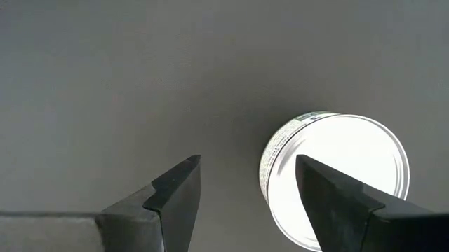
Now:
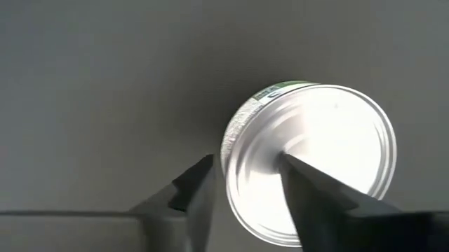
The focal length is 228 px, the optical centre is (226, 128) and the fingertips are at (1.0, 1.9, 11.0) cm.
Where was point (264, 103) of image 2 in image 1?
[308, 122]
